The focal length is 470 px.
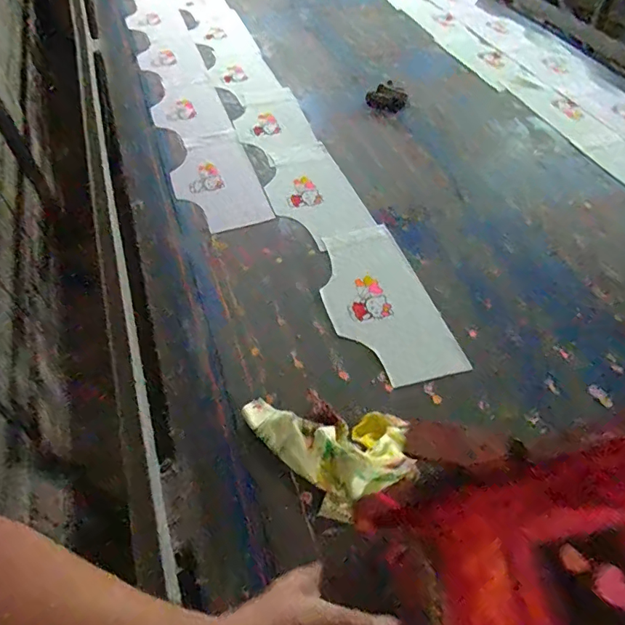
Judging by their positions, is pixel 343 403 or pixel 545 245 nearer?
pixel 343 403

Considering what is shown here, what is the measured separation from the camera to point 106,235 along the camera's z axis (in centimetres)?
79.2

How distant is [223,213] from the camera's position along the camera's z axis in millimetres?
843

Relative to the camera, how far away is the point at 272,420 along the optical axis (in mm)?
585

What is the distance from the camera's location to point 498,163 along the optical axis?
3.029 ft

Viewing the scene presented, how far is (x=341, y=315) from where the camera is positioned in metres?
0.704

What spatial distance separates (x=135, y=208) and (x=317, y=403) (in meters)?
0.526

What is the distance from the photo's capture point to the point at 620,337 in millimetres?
664

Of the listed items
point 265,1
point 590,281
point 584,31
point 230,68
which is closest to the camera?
point 590,281

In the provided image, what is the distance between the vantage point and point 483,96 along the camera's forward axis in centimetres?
110.5

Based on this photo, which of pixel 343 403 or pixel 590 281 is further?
pixel 590 281

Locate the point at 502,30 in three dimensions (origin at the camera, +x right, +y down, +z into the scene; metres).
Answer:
(0.524, -0.776, 1.305)

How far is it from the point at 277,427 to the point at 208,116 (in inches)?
29.65

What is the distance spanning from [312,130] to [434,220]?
37.1 cm

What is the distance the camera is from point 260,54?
121.8 centimetres

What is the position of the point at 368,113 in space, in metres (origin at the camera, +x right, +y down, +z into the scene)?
(0.123, -0.440, 1.049)

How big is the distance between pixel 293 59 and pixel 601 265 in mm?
887

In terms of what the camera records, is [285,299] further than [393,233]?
No

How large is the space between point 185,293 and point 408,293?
1.139ft

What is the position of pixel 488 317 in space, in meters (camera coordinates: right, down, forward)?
(0.257, 0.007, 0.691)

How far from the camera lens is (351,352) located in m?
0.662

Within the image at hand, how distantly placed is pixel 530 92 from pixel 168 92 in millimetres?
850

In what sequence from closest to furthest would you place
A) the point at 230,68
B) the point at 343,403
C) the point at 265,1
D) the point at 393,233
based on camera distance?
1. the point at 343,403
2. the point at 393,233
3. the point at 230,68
4. the point at 265,1
